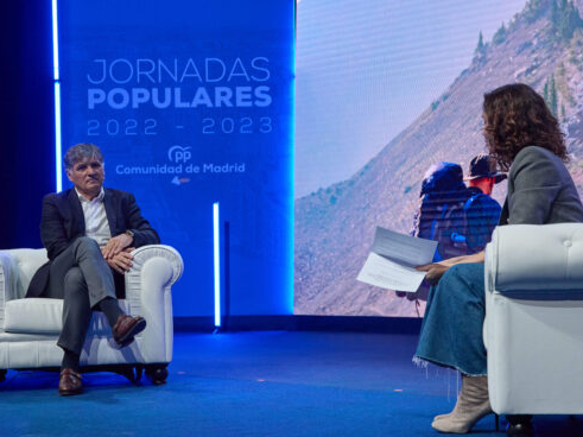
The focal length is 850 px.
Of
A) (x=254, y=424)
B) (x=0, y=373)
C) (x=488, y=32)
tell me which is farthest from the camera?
(x=488, y=32)

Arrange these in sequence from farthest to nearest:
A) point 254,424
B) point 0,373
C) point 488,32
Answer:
point 488,32 → point 0,373 → point 254,424

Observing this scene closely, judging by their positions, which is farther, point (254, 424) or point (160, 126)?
point (160, 126)

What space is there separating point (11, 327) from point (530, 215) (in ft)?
7.11

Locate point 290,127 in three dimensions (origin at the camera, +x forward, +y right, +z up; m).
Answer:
(6.18, -0.01, 0.66)

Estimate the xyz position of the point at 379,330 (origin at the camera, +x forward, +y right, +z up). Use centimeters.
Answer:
(581, 60, -77)

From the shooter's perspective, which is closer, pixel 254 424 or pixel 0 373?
pixel 254 424

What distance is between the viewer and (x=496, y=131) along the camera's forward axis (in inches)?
95.5

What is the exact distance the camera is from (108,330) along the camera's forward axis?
11.5 ft

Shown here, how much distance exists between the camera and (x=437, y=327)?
7.87 feet

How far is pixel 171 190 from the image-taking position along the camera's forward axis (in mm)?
6236

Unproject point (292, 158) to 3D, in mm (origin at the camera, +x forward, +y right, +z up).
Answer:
(6176, 9, 435)

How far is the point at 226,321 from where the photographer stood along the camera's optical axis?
6.19m

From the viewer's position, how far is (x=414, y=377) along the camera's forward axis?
3.64m

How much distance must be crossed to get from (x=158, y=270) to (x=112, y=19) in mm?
3295

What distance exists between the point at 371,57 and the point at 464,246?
1457 mm

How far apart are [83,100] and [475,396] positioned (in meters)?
4.59

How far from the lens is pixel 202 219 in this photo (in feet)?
20.5

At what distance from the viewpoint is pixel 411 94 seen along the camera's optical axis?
5.62 metres

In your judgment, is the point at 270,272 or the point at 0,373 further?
the point at 270,272

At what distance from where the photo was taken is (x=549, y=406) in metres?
2.13

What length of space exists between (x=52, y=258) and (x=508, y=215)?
2.09m

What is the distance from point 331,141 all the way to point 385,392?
9.83 feet
